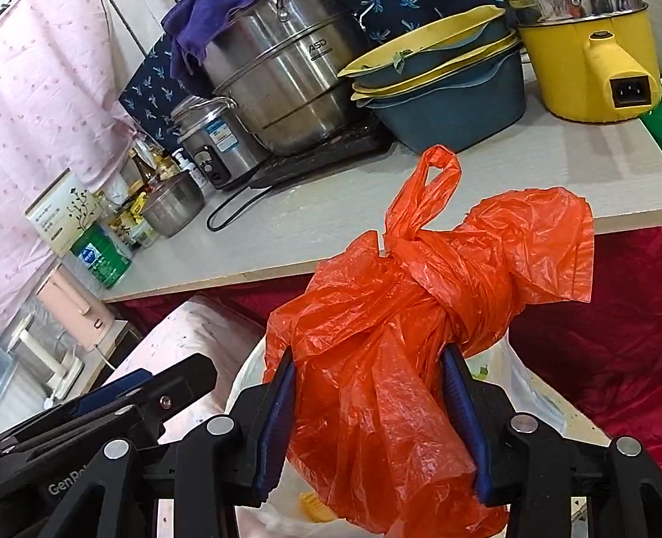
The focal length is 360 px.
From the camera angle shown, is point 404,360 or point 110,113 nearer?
point 404,360

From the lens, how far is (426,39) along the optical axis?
0.46 meters

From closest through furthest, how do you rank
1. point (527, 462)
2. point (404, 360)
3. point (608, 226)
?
1. point (527, 462)
2. point (404, 360)
3. point (608, 226)

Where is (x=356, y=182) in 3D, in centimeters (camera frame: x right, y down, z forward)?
(3.3, -11.8, 48.9)

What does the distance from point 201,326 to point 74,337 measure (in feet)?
2.17

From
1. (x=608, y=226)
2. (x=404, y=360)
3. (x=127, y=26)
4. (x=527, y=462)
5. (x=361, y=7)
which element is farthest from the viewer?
(x=127, y=26)

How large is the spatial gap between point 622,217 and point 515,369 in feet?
0.46

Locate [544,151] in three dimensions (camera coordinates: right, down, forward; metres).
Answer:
(0.215, -0.121, 0.311)

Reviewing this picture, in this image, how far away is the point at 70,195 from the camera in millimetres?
878

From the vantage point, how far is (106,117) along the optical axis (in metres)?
1.10

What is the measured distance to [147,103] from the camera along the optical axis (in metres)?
1.13

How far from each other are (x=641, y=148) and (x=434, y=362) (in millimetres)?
317

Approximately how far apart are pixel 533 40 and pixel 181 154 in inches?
46.82

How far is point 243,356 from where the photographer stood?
564 millimetres

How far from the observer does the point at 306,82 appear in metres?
0.50

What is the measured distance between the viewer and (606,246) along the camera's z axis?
1.048 ft

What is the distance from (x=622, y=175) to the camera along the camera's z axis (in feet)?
0.74

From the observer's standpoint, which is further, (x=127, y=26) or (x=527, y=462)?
(x=127, y=26)

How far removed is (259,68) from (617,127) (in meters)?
0.48

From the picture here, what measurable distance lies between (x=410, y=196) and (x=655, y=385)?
0.61 m

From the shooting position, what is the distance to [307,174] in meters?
0.64

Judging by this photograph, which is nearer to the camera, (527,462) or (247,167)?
(527,462)

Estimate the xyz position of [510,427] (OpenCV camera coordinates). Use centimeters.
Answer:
(3.9, 3.6, 6.8)
